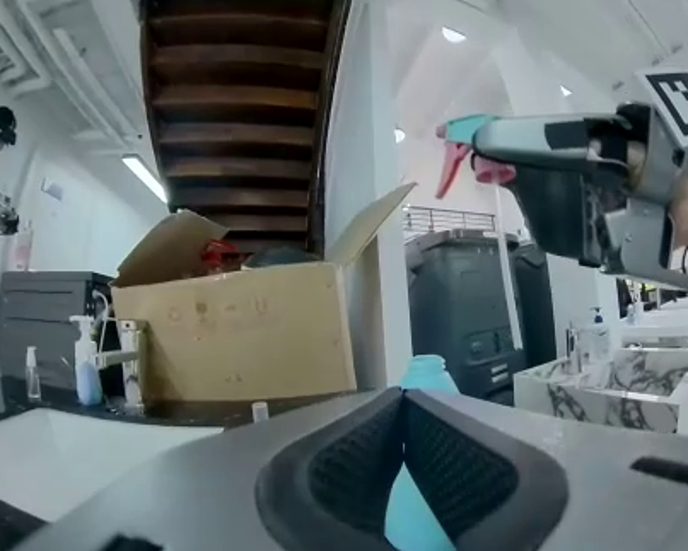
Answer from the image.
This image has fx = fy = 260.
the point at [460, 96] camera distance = 243 centimetres
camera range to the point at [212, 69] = 137 centimetres
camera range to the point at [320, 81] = 151 centimetres
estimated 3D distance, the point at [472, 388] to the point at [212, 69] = 232 centimetres
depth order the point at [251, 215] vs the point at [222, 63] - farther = The point at [251, 215]
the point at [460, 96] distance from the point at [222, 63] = 252 centimetres
